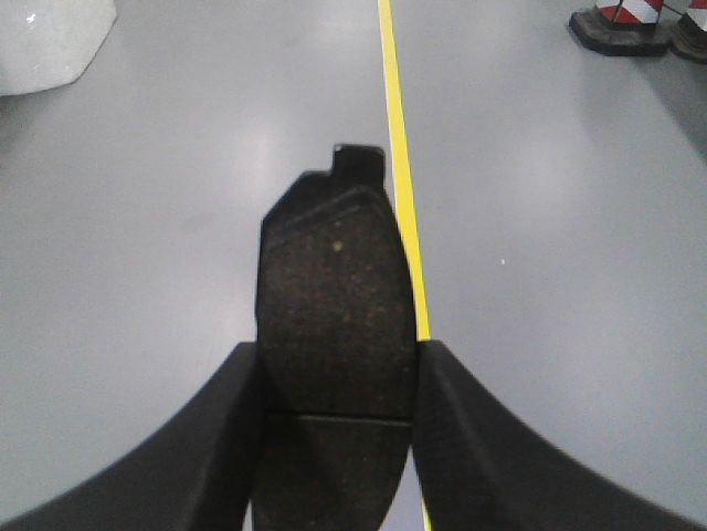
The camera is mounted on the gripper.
<question>Between the spot at x=261, y=462 and the spot at x=148, y=419, which is at greater depth? Format: JSON</question>
<answer>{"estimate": "spot at x=148, y=419"}</answer>
<question>Give me the range from the camera to the spot at x=162, y=362. (Unit: centimetres) Format: JSON</question>
<answer>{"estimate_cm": 119.6}</answer>
<question>Is it the spot at x=608, y=345 or the spot at x=80, y=120 that's closer to the camera? Format: JSON</question>
<answer>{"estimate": "spot at x=608, y=345"}</answer>
<question>How much farther than the spot at x=57, y=368 is the spot at x=249, y=138 from the camera in centimetres? Format: JSON</question>
<answer>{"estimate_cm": 59.3}</answer>
